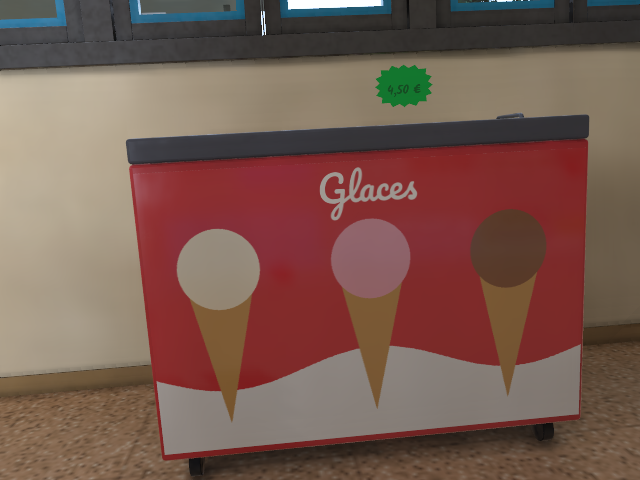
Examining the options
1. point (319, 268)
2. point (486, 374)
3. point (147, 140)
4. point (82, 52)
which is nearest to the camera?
point (147, 140)

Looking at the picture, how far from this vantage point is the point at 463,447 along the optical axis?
141.5 centimetres

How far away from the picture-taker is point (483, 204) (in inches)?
48.97

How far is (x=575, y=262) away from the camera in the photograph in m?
1.287

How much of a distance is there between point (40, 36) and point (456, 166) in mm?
1363

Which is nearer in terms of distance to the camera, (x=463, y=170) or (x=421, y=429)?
(x=463, y=170)

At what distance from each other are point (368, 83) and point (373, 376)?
1.007 metres

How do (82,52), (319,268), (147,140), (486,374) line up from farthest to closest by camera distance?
(82,52) → (486,374) → (319,268) → (147,140)

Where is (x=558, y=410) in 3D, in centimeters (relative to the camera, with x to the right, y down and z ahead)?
(59.5, 42.5, 134.8)

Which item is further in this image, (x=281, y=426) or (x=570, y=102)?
(x=570, y=102)

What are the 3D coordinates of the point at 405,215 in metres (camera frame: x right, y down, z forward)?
(0.195, -0.056, 1.232)

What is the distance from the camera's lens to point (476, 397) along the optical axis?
132.2cm

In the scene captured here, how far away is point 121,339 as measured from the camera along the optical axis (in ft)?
6.207

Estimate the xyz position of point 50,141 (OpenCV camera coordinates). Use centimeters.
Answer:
(-87.9, -32.1, 176.4)

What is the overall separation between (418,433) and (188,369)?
578 millimetres

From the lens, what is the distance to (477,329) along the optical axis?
4.242 ft

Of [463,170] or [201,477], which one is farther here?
[201,477]

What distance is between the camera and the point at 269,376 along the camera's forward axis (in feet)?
4.155

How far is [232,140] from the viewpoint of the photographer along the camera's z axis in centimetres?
117.1

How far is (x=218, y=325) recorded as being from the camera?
1.235m

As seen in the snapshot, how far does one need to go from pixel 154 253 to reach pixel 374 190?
50.9cm

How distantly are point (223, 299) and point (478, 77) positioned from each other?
1.204 meters

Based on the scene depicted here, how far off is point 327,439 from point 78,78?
135.1 centimetres
